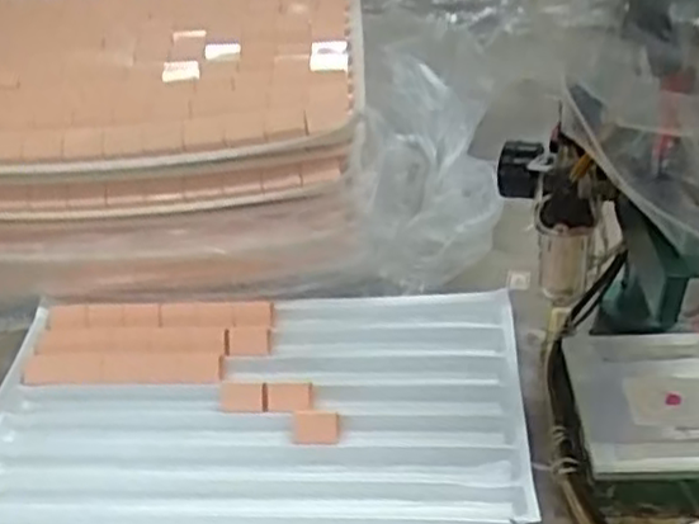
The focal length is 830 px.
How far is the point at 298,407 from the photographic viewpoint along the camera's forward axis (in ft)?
1.967

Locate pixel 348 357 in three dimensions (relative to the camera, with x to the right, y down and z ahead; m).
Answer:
(-0.001, 0.074, 0.646)

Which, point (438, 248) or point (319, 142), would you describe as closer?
point (319, 142)

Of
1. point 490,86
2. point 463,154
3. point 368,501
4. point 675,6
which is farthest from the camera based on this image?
point 490,86

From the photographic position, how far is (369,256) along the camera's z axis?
69.2cm

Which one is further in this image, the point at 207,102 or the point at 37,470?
the point at 207,102

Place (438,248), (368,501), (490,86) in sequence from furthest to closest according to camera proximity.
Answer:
(490,86), (438,248), (368,501)

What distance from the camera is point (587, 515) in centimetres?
50.9

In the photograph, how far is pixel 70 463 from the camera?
1.918 ft

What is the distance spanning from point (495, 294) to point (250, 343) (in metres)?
0.197

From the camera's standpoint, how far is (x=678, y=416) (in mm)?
531

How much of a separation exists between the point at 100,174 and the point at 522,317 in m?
0.350

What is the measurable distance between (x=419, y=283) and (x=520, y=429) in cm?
18.1

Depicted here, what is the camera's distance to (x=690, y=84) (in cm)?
38.5

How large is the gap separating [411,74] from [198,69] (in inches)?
7.59

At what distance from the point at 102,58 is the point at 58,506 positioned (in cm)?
38.1

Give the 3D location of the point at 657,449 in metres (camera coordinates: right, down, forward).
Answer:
(0.191, 0.116, 0.510)

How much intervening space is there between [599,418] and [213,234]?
0.318 metres

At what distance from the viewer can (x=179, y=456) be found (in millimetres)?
581

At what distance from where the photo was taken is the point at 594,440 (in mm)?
520

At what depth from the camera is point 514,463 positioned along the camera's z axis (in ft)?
1.817

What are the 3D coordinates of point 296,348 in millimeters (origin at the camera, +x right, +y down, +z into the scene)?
(-42, 68, 657)

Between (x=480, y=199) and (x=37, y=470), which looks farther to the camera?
(x=480, y=199)
